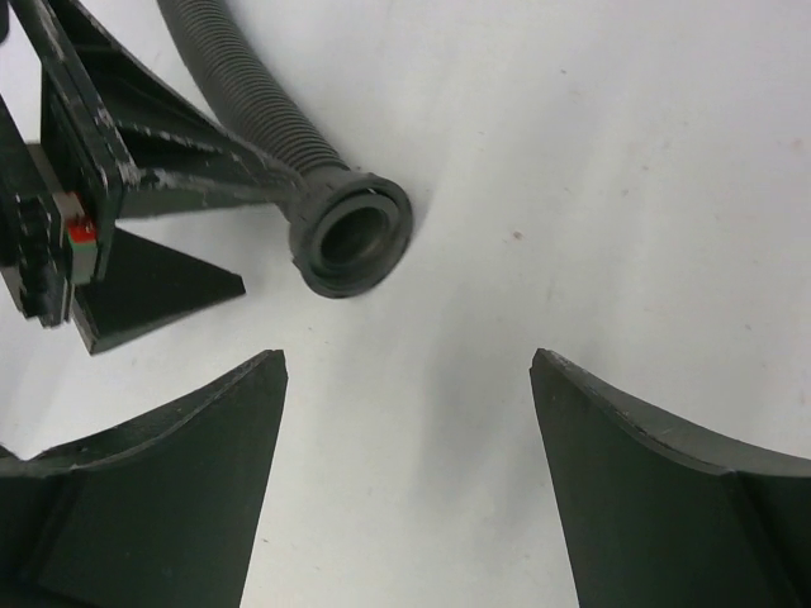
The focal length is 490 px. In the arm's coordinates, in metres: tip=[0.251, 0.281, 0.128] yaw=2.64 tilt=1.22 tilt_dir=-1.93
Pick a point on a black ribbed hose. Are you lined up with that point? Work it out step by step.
Black ribbed hose: at (352, 221)
Going straight down, the gripper lands at: (486, 395)
Gap right in the picture ≈ -0.052 m
Gap up in the picture ≈ 0.084 m
Picture right, in the arm's axes = (cos(yaw), sin(yaw)) = (cos(2.64), sin(2.64)) = (-0.877, 0.481)
Picture up, in the arm's axes = (-sin(yaw), cos(yaw)) = (-0.481, -0.877)
Move = gap right * picture right + gap up * picture up = -0.052 * (-0.877, 0.481) + 0.084 * (-0.481, -0.877) = (0.005, -0.099) m
New position = tip + move = (0.251, 0.281) + (0.005, -0.099) = (0.256, 0.182) m
Length of the move = sqrt(0.005^2 + (-0.099)^2) = 0.099 m
Lined up (within 0.02 m)? 0.099 >= 0.02, so no
